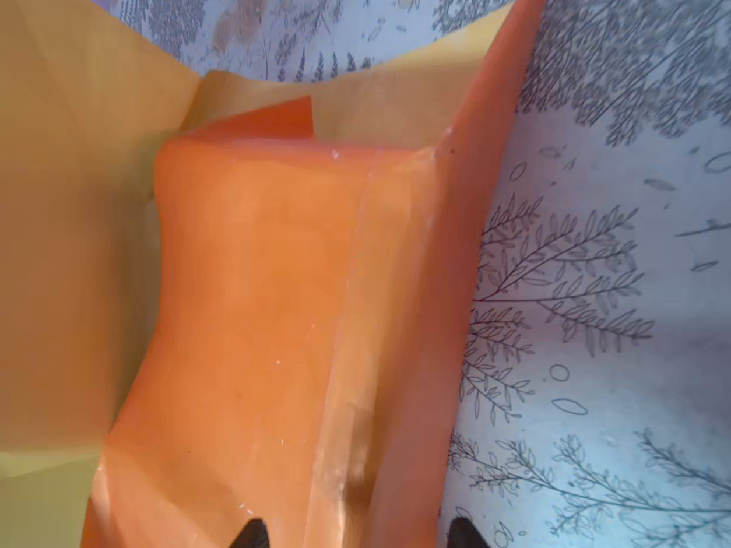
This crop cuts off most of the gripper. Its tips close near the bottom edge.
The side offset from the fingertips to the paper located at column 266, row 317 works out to twenty-nine millimetres left.
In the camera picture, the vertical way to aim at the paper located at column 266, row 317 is up.
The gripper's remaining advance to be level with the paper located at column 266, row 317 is fifty-six millimetres.
